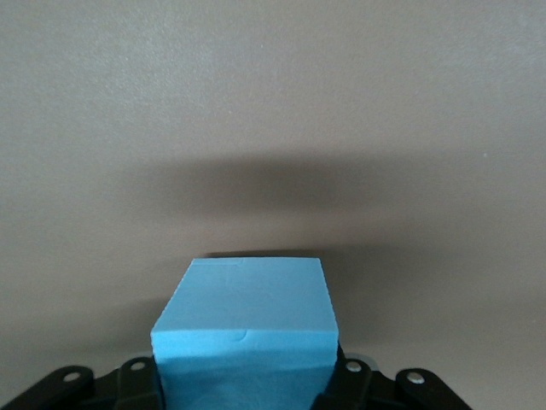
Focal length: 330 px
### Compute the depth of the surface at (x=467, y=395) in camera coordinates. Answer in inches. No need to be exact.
About 9 in

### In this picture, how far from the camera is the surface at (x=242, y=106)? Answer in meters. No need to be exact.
About 0.16 m

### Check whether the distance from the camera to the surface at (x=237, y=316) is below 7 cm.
No

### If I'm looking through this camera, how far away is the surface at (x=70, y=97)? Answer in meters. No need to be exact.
About 0.15 m

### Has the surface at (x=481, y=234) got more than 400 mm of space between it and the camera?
No

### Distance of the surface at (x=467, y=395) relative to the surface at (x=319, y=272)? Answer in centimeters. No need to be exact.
About 17 cm

